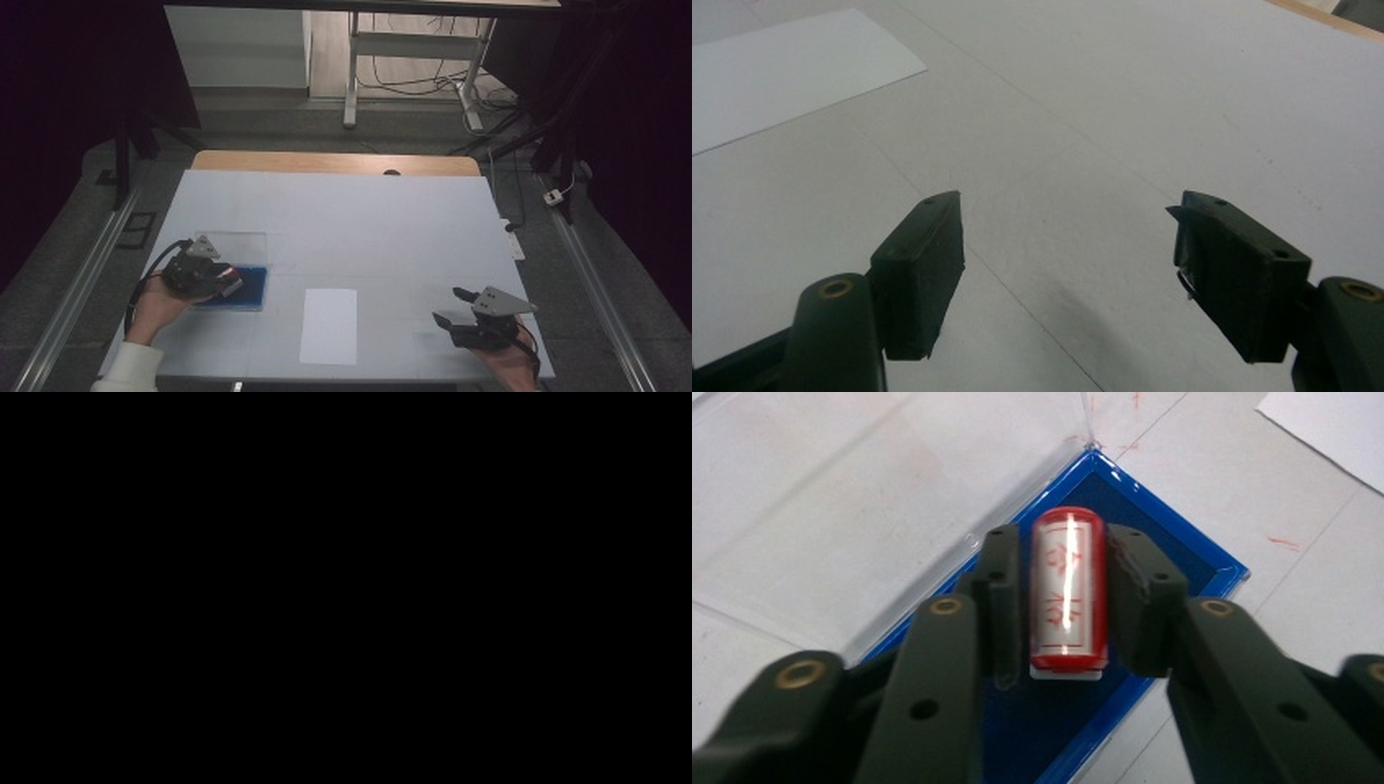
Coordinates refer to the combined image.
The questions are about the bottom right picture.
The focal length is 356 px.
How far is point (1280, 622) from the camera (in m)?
0.149
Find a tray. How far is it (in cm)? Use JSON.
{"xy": [1181, 540], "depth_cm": 14.2}
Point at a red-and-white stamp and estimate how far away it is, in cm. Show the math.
Location: (1068, 592)
Endpoints: (1069, 507), (1069, 678)
Apparent span = 678 - 507 = 171 px
Actual span ~ 5.1 cm
Depth = focal length * actual span / apparent span = 356 * 5.1 / 171 = 10.6 cm
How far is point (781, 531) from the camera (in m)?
0.162
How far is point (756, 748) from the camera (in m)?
0.046
